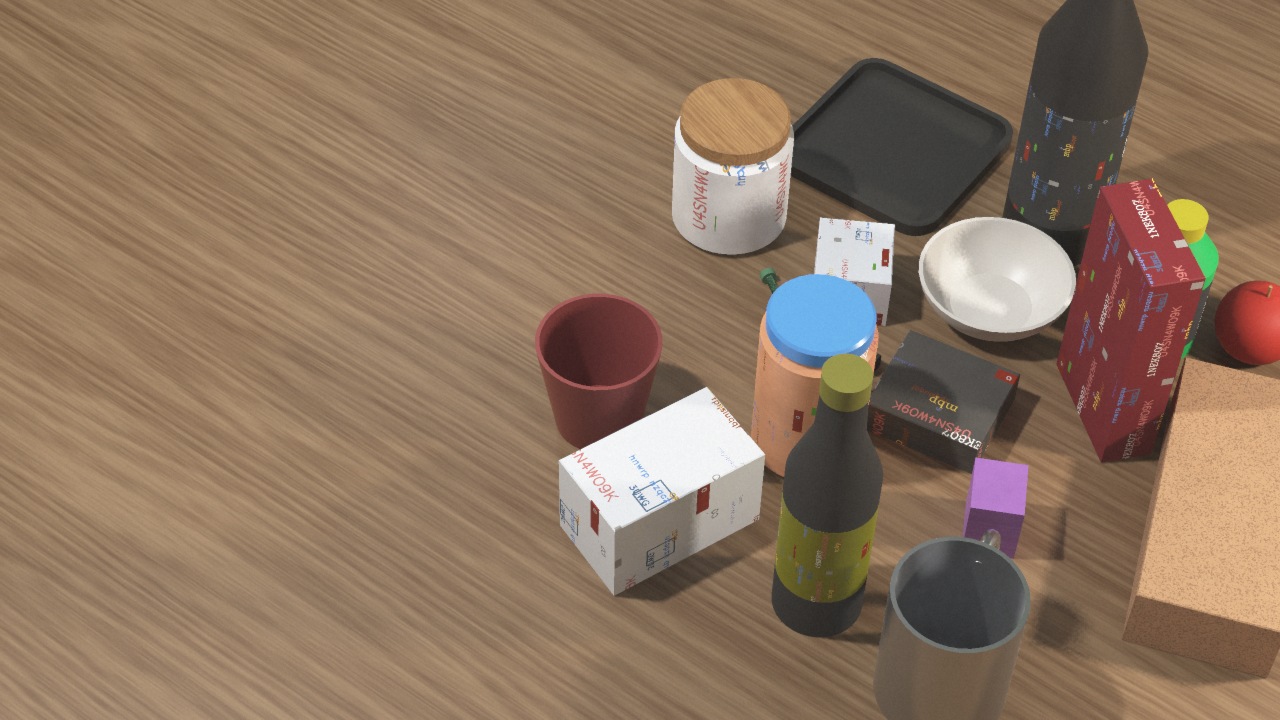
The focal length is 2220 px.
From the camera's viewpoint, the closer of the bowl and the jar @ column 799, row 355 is the jar.
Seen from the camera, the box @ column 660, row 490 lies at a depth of 1.43m.
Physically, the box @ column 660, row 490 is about 0.14m in length.
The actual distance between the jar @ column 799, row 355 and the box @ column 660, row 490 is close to 0.12m.
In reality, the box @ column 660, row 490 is 0.10m wide.
